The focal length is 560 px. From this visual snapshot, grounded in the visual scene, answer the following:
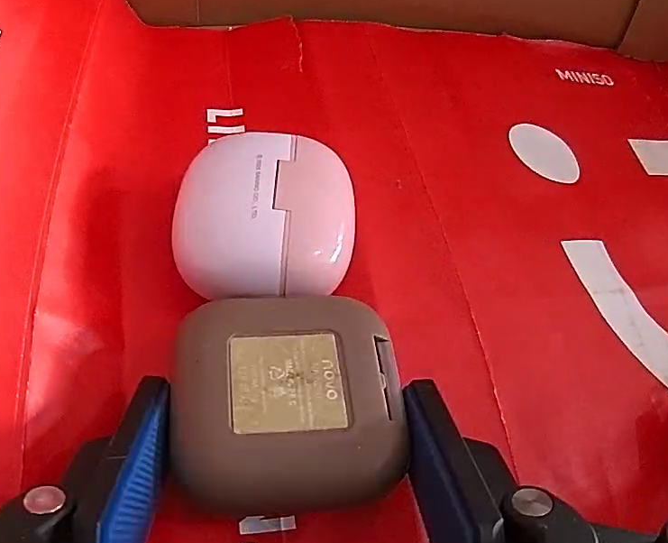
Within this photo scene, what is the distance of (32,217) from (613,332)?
16.9 cm

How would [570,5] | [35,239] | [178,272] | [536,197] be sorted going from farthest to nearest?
[570,5], [536,197], [178,272], [35,239]

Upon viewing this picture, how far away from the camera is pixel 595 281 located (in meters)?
0.167

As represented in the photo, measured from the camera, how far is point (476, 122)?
0.202 meters

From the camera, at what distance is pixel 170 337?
0.134 m

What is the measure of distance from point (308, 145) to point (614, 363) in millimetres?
110

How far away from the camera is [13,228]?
0.390 feet

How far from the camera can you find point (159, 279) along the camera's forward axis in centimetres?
14.2

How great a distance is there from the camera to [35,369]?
108 mm

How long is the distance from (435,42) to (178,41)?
11.0cm

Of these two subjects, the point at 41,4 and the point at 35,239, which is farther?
the point at 41,4

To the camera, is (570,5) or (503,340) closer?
(503,340)

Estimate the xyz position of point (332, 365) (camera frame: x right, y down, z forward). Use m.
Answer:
(0.000, 0.019, 0.113)

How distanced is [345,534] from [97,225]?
0.100 metres

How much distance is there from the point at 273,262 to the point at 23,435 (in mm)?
68

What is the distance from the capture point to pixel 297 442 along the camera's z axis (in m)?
0.102

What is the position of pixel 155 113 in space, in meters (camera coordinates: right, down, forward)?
(-0.060, -0.054, 0.178)

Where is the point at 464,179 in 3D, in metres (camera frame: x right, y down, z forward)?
(0.044, -0.030, 0.182)

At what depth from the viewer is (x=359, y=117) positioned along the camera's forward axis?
19.0 cm

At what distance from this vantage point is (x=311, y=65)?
20.3 cm

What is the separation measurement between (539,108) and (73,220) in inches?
7.29

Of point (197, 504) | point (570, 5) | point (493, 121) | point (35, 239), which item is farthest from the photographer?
point (570, 5)

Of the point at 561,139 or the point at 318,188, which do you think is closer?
the point at 318,188
